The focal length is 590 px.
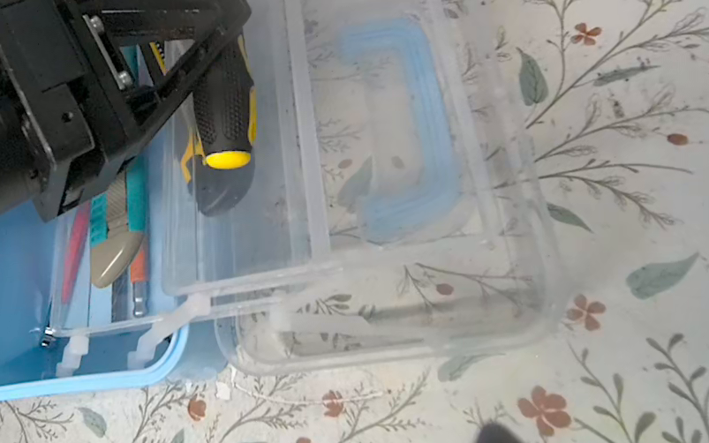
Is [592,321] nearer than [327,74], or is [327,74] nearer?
[592,321]

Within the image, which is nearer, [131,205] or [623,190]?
[131,205]

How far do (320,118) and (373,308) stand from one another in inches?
4.62

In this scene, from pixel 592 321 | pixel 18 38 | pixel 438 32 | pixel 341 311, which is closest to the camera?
pixel 18 38

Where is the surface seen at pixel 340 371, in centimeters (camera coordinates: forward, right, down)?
(33.7, -1.2, 7.2)

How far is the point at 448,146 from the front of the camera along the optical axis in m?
0.35

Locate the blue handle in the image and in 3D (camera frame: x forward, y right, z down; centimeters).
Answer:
(430,116), at (36.2, 4.1, -6.0)

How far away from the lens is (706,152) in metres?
0.32

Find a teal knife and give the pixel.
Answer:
(115, 230)

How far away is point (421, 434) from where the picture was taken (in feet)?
1.05

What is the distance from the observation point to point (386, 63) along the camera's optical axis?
1.241ft

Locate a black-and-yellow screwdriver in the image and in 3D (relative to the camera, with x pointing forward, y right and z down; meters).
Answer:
[225, 107], at (0.242, -0.055, -0.045)

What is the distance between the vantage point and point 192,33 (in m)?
0.23

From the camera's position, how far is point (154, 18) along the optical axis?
0.688 ft

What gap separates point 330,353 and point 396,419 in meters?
0.04

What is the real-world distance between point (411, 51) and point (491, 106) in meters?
0.06

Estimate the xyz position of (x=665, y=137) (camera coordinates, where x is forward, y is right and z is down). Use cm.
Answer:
(32.7, 14.6, -4.2)

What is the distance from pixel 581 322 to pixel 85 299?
11.48 inches

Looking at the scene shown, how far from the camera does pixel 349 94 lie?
380 mm

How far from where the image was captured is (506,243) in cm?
33.3
